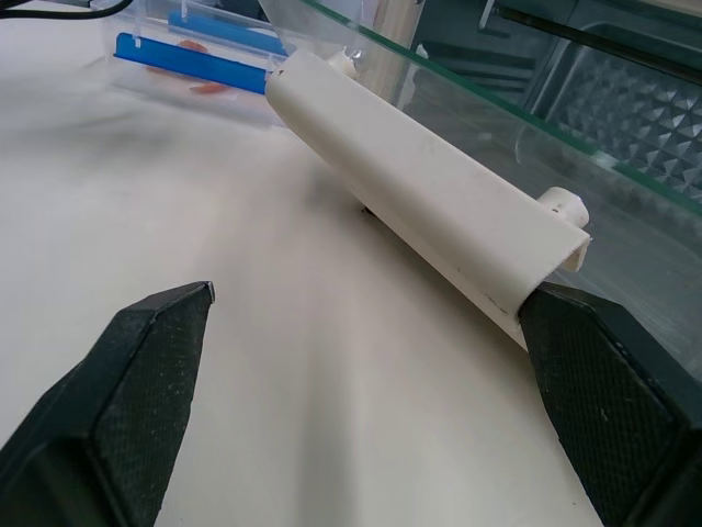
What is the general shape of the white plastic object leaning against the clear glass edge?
It is long and narrow with a curved surface.
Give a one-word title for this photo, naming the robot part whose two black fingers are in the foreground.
Gripper
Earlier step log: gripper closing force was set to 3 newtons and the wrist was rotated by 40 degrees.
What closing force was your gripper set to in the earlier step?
The gripper closing force was set to 3 newtons.
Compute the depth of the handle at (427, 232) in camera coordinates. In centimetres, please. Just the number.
11.9
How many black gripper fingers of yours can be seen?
Two black gripper fingers can be seen.
